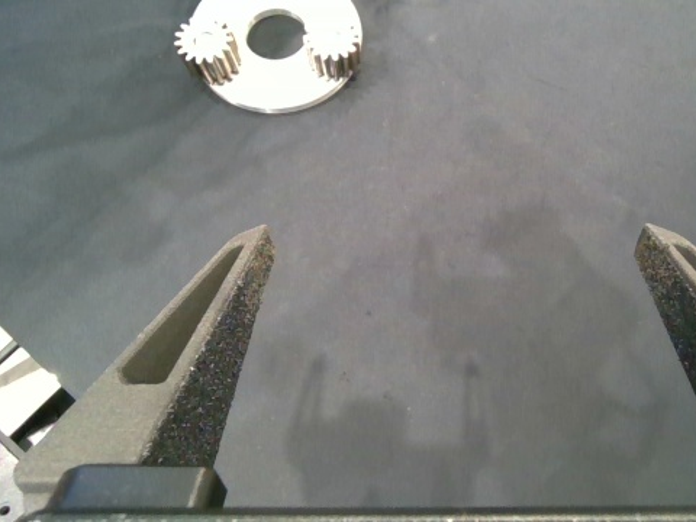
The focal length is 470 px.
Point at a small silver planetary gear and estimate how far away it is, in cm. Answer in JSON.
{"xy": [267, 86], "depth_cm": 37.0}
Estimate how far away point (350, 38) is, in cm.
36.0
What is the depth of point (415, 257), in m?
0.345
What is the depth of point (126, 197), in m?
0.346
